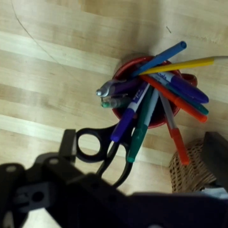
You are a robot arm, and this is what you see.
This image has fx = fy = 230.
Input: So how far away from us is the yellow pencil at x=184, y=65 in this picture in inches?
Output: 10.0
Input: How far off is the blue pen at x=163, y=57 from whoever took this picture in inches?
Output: 9.7
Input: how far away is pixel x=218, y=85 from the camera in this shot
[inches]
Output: 14.4
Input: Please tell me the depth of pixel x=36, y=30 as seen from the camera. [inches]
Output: 12.9
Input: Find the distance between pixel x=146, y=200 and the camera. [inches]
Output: 3.5
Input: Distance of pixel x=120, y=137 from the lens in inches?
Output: 9.9
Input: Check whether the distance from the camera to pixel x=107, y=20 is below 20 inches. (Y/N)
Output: Y
